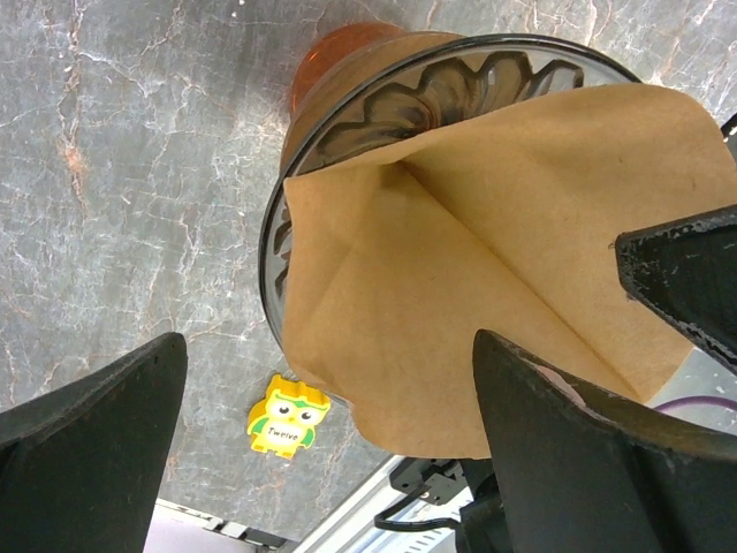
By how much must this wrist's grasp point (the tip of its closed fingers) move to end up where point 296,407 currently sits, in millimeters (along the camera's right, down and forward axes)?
(-45, 84, 240)

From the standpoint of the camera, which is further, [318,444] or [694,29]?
[318,444]

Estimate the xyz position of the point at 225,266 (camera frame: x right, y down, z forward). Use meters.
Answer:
(-0.099, -0.007, 0.337)

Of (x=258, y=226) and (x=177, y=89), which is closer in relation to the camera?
(x=177, y=89)

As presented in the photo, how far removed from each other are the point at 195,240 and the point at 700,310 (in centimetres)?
28.8

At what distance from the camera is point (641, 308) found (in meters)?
0.134

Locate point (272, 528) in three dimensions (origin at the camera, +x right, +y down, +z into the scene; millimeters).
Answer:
(-97, 253, 492)

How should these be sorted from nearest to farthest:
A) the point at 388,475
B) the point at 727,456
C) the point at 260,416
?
the point at 727,456 → the point at 260,416 → the point at 388,475

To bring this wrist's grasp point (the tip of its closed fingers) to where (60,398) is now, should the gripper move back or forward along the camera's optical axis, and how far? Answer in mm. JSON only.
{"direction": "back", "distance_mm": 59}

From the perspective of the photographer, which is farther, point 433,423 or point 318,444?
point 318,444

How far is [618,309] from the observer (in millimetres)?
137

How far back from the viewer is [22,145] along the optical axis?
0.277 metres

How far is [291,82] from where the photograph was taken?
0.282 metres

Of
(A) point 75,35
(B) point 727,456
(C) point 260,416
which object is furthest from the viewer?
(C) point 260,416

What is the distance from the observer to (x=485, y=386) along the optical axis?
13.5 cm

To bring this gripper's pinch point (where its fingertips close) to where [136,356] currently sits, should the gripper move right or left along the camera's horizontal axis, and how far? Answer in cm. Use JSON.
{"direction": "left", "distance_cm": 4.2}

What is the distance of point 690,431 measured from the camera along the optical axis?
0.080 meters

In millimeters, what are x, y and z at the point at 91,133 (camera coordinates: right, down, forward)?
(-162, -84, 280)

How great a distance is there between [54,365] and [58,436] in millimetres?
340

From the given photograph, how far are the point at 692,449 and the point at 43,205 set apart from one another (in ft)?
1.124

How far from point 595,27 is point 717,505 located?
30.7 centimetres

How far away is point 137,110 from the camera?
0.277m

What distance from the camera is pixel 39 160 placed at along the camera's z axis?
28.2 centimetres

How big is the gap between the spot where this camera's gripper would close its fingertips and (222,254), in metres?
0.205

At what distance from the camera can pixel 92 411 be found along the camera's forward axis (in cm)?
8.7

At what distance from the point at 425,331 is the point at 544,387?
47 millimetres
